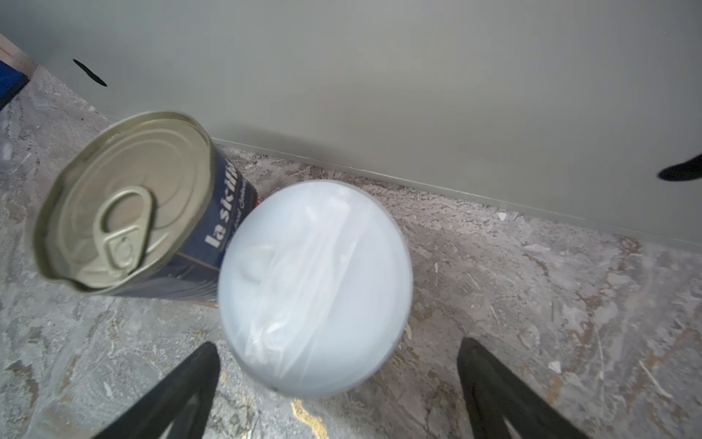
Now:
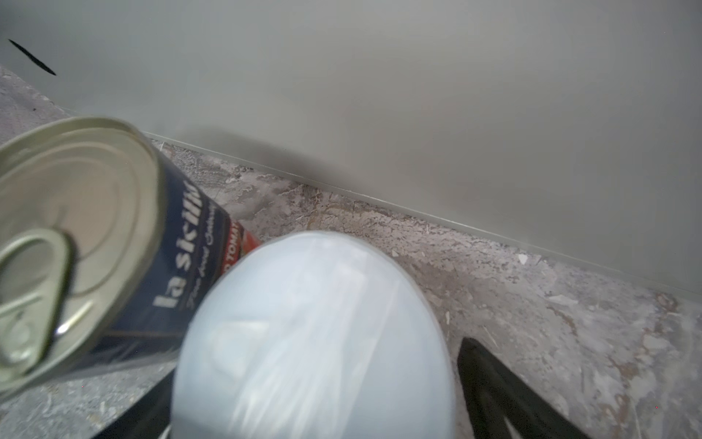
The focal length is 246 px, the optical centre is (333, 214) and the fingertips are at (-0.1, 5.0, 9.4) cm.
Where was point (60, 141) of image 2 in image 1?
[140, 128]
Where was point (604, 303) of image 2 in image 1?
[574, 249]
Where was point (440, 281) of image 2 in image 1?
[429, 238]
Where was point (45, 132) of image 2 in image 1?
[130, 122]
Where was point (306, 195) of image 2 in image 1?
[313, 174]
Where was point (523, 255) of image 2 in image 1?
[503, 213]
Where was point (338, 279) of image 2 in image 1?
[329, 208]
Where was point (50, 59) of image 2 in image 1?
[103, 74]
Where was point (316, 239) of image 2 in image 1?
[316, 182]
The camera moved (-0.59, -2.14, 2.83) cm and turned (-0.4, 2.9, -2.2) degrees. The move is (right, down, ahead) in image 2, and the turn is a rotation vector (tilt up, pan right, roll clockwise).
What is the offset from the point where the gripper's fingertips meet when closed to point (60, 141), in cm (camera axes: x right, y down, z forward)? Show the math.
In image 1: (140, 128)
Lens distortion: small
Without the rotation = (140, 128) rotated by (0.4, -2.9, 2.2) degrees = (122, 114)
Parallax in x = 122 - 60 = 62 px
Pixels from centre = 122 - 333 = -211 px
Depth = (focal length * move right - pixels from centre * move ahead) / parallax = (246 * (-0.59) - (-211) * 2.83) / 62 = (-145.14 - (-597.13)) / 62 = 451.99 / 62 = 7.3 cm
Right of the camera = (x - centre x) * depth / focal length = (60 - 333) * 7.3 / 246 = -8.1 cm
Down from the camera = (y - centre y) * depth / focal length = (141 - 214) * 7.3 / 246 = -2.2 cm
From the fingertips = (right, down, depth) - fingertips = (-8.1, -2.2, 7.3) - (-0.1, 5.0, 9.4) = (-8.0, -7.2, -2.1) cm
If I closed now, would that point be between the fingertips? no
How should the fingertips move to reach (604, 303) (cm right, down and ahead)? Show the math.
In image 1: (574, 249)
Lens distortion: small
Without the rotation = (574, 249) rotated by (0.4, -2.9, 2.2) degrees = (549, 254)
Parallax in x = 549 - 604 = -55 px
Pixels from centre = 549 - 333 = 216 px
Depth = (focal length * move right - pixels from centre * move ahead) / parallax = (246 * (-0.59) - 216 * 2.83) / (-55) = (-145.14 - 611.28) / (-55) = -756.42 / (-55) = 13.8 cm
Right of the camera: about 15.3 cm
Down from the camera: about 4.7 cm
From the fingertips = (right, down, depth) - fingertips = (15.3, 4.7, 13.8) - (-0.1, 5.0, 9.4) = (15.4, -0.3, 4.4) cm
If I closed now, would that point be between the fingertips? no
